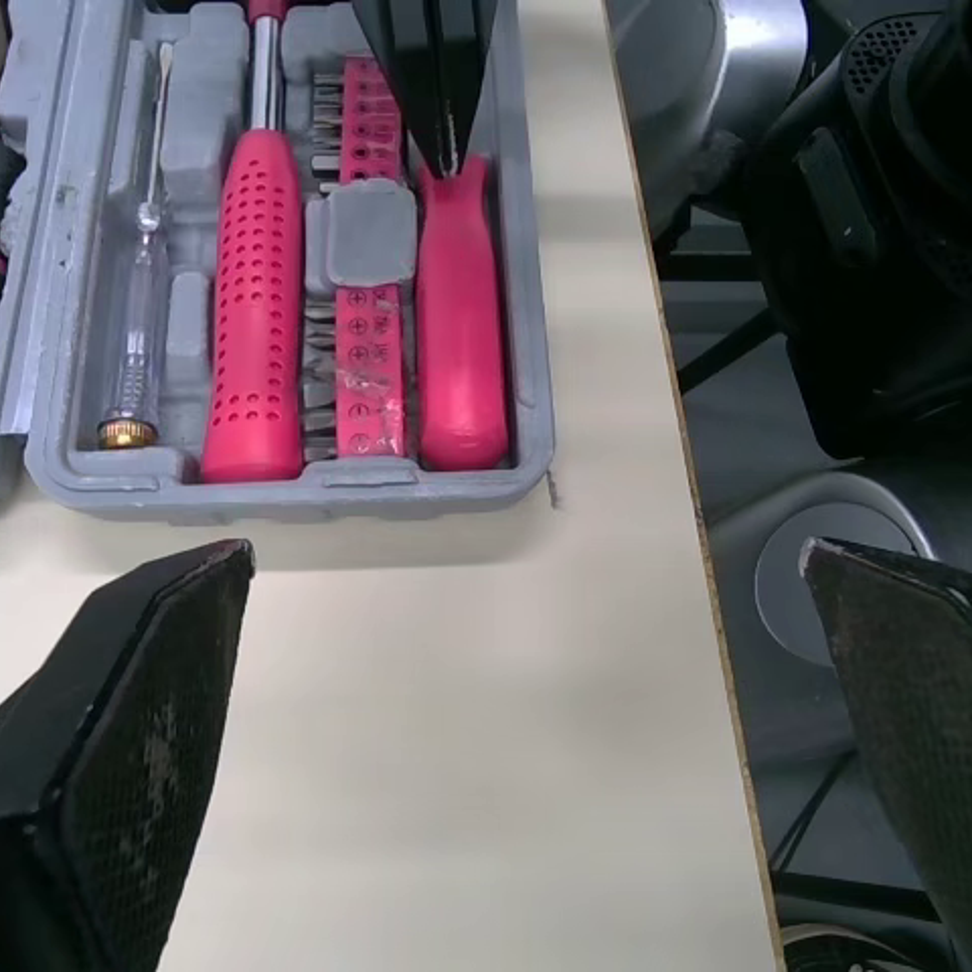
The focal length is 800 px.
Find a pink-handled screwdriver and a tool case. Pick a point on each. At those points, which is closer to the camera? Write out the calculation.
Pink-handled screwdriver: pixel (254, 420), depth ≈ 18.1 cm
Tool case: pixel (75, 102), depth ≈ 21.2 cm
Comparison: 18.1 < 21.2
Answer: pink-handled screwdriver
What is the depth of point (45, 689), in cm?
6.4
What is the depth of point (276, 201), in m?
0.20
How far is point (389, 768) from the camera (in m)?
0.18
